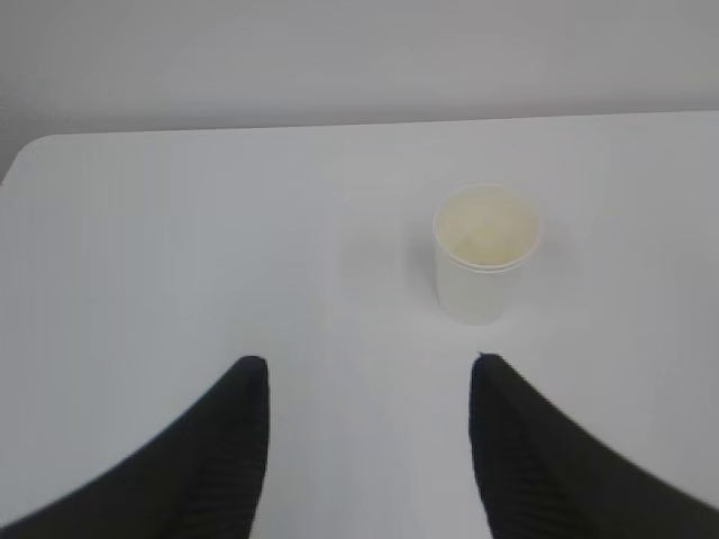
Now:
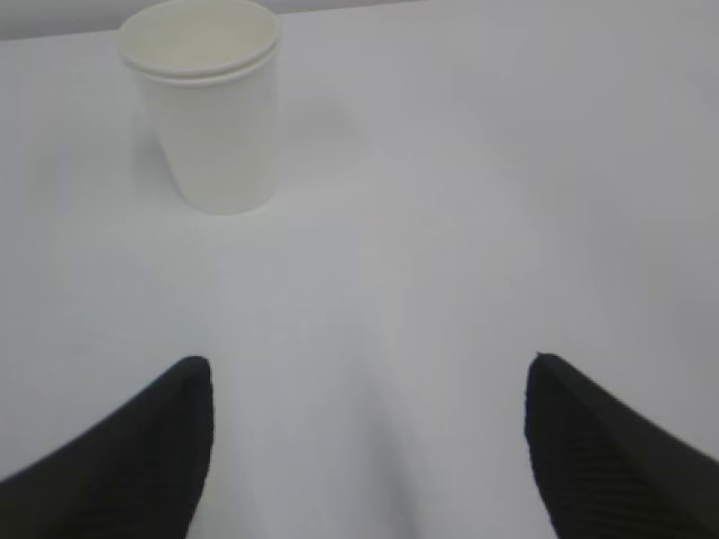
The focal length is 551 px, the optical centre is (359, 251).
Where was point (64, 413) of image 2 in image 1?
[372, 462]
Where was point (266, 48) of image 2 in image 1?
[529, 252]
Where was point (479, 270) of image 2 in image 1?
[651, 425]
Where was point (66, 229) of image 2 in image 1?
[364, 320]
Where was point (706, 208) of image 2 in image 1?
out of view
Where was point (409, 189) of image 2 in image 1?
[607, 336]
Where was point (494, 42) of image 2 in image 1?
[709, 184]
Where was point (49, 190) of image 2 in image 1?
[352, 283]
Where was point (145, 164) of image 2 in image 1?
[412, 271]
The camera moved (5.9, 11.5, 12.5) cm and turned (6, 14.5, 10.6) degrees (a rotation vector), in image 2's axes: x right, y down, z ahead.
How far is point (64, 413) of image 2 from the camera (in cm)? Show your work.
In image 1: (372, 462)
Lens distortion: small
Without the rotation = (372, 462) rotated by (-6, -14.5, -10.6) degrees = (276, 542)
Parallax in x = 276 − 64 = 212 px
Pixels from centre = 276 − 359 = -83 px
Depth = (focal length × move right − pixels from centre × move ahead) / parallax = (551 × 5.9 − (-83) × 12.5) / 212 = (3250.9 − (-1037.5)) / 212 = 4288.4 / 212 = 20.2 cm
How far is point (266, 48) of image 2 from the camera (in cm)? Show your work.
In image 1: (529, 252)
Lens distortion: small
Without the rotation = (529, 252) rotated by (-6, -14.5, -10.6) degrees = (388, 291)
Parallax in y = 291 − 48 = 243 px
Pixels from centre = 291 − 251 = 40 px
Depth = (focal length × move down − pixels from centre × move ahead) / parallax = (551 × 11.5 − 40 × 12.5) / 243 = (6336.5 − 500) / 243 = 5836.5 / 243 = 24.0 cm
